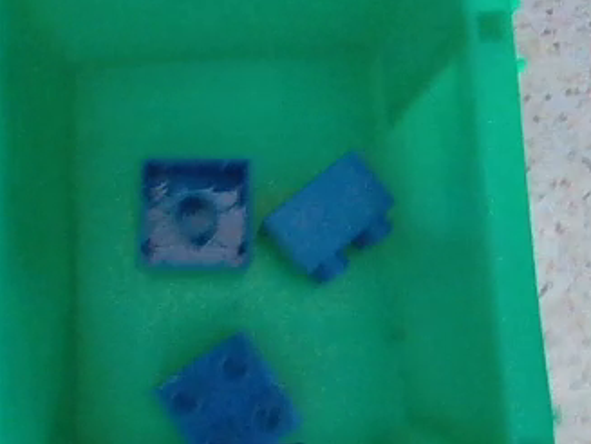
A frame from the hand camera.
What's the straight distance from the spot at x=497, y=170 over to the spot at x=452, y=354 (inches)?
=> 1.8
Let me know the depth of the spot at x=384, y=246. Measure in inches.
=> 8.7
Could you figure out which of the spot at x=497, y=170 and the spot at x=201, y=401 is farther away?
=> spot at x=201, y=401
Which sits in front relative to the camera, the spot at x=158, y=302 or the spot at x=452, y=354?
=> spot at x=452, y=354
